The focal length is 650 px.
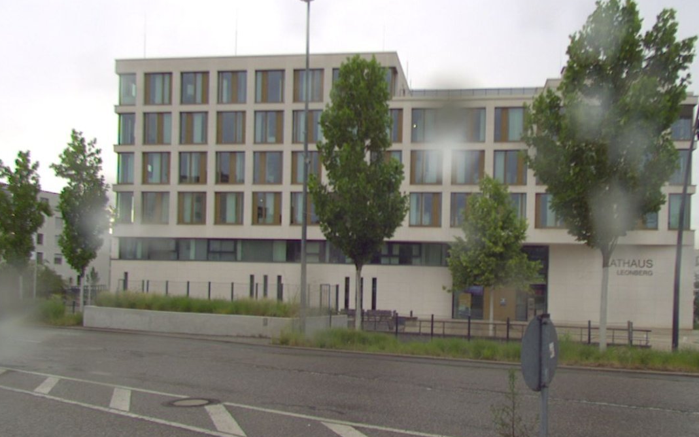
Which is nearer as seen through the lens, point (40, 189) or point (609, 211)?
point (609, 211)

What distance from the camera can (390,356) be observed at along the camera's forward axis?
1483 centimetres

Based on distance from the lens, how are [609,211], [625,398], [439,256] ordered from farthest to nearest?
[439,256] > [609,211] > [625,398]

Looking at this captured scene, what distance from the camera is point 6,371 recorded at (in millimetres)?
12591

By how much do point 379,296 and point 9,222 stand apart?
29519mm

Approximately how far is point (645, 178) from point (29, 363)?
13.8 metres

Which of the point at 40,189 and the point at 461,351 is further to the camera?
the point at 40,189

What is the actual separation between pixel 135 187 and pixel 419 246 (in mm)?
24401

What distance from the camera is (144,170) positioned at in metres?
56.7

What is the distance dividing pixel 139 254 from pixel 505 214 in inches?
1470

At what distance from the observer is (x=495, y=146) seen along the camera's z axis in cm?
5085

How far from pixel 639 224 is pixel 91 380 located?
12.3m

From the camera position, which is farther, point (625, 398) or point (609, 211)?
point (609, 211)

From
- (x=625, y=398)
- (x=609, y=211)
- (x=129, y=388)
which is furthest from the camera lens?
(x=609, y=211)

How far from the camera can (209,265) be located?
54.5m

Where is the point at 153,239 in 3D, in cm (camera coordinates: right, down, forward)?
(-1637, 179, 5568)

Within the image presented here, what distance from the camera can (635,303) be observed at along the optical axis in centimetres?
4837

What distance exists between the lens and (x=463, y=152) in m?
51.3

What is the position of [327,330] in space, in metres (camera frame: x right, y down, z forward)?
(-0.69, 3.48, 20.65)

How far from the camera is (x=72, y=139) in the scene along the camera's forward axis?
26.7m

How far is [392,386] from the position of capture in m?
10.2

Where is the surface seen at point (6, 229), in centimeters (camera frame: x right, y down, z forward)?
(-1516, 56, 2973)

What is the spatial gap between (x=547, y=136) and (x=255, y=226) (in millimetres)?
41042
